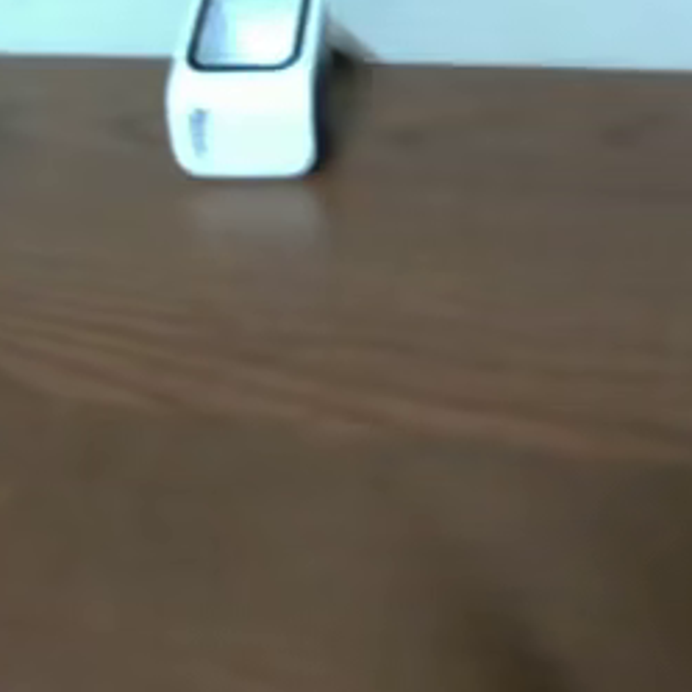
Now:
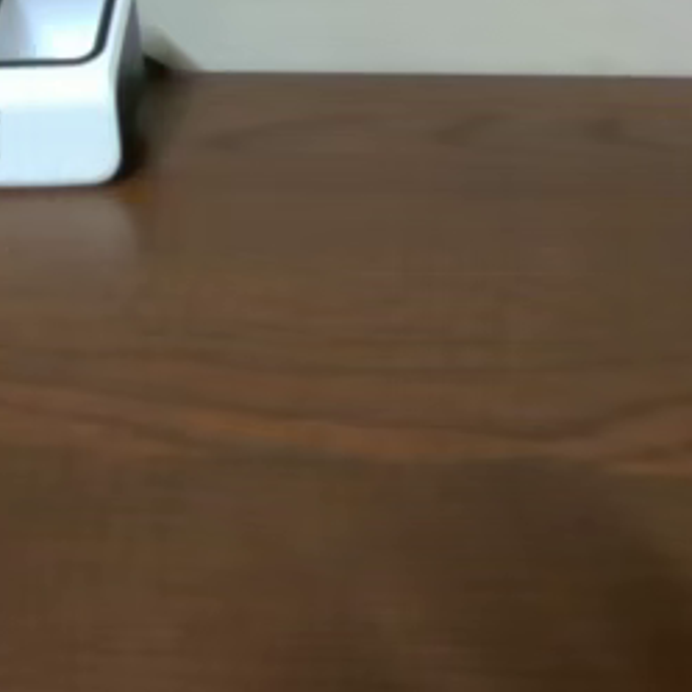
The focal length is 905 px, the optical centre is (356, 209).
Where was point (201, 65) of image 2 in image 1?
[382, 56]
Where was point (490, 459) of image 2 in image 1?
[649, 461]
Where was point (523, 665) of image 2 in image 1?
[673, 647]
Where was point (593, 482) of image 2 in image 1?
out of view
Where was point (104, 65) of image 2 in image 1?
[301, 71]
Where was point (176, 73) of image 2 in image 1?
[359, 64]
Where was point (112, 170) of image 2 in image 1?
[307, 167]
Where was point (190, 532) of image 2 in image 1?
[386, 504]
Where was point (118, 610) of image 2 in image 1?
[329, 565]
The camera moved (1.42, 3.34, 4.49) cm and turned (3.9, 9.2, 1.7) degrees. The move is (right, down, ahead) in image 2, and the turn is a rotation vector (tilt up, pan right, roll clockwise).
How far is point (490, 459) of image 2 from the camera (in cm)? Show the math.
In image 1: (649, 461)
Lens distortion: small
Corrected for the turn = (649, 461) rotated by (-3.9, -9.2, -1.7) degrees = (507, 511)
Shift in y = 511 - 459 = 52 px
Pixels from centre = 511 - 209 = 302 px
Depth = (focal length * move down - pixels from centre * move ahead) / shift = (905 * 3.34 - 302 * 4.49) / 52 = (3022.7 - 1355.98) / 52 = 1666.72 / 52 = 32.1 cm
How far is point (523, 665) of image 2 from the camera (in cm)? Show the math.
In image 1: (673, 647)
Lens distortion: small
Corrected for the turn = (673, 647) rotated by (-3.9, -9.2, -1.7) degrees = (539, 697)
Shift in y = 697 - 665 = 32 px
Pixels from centre = 697 - 209 = 488 px
Depth = (focal length * move down - pixels from centre * move ahead) / shift = (905 * 3.34 - 488 * 4.49) / 32 = (3022.7 - 2191.12) / 32 = 831.58 / 32 = 26.0 cm
